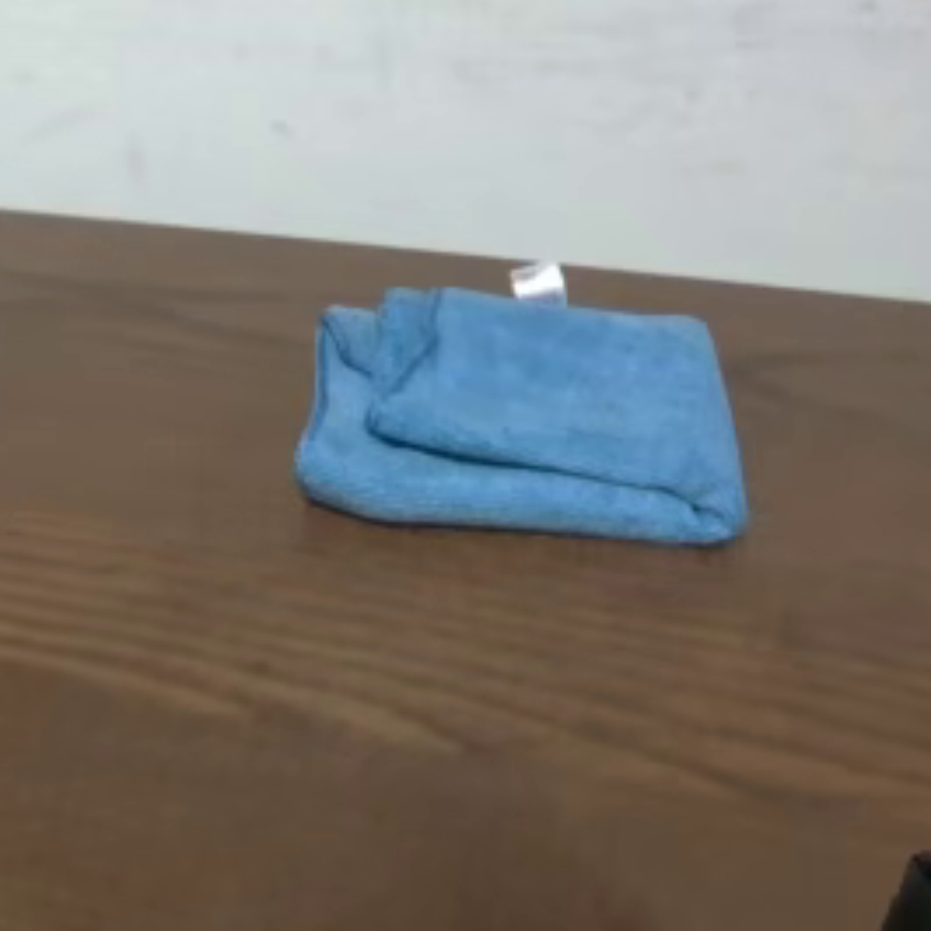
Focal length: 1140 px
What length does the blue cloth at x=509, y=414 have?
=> about 15.5 cm
